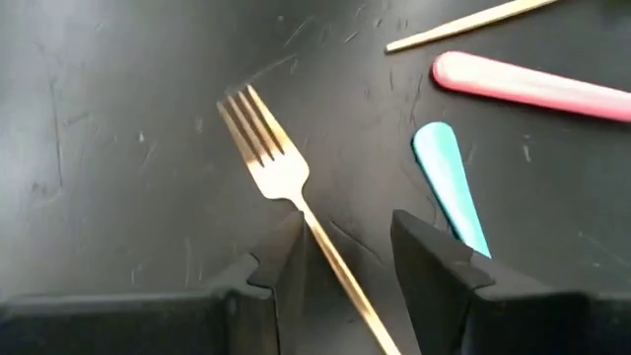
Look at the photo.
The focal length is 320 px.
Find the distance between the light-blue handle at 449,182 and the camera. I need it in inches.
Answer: 6.1 inches
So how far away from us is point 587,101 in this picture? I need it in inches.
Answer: 6.2 inches
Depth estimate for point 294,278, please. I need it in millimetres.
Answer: 83 millimetres
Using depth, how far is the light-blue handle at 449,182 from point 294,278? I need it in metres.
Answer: 0.102 metres
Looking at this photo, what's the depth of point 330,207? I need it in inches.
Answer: 6.0 inches
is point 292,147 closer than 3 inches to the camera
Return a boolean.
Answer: false
